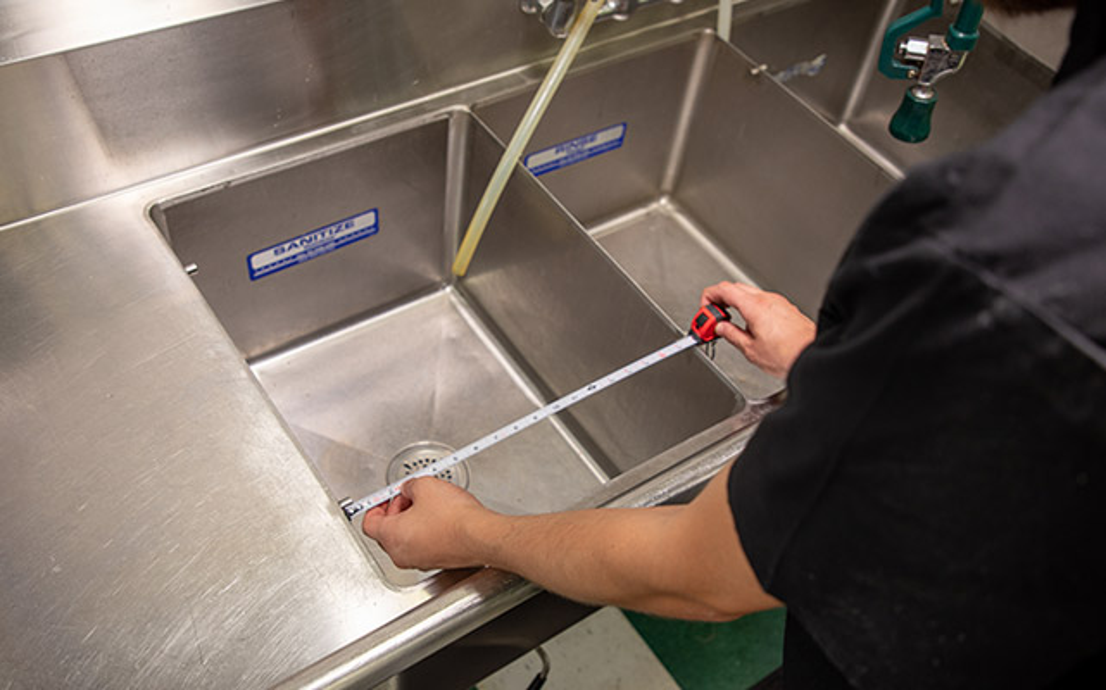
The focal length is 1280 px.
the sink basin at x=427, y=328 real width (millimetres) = 459
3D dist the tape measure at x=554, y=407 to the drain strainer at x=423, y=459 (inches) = 8.3
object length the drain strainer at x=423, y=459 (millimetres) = 83
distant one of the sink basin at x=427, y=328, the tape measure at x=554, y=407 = sink basin
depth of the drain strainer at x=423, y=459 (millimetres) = 1391
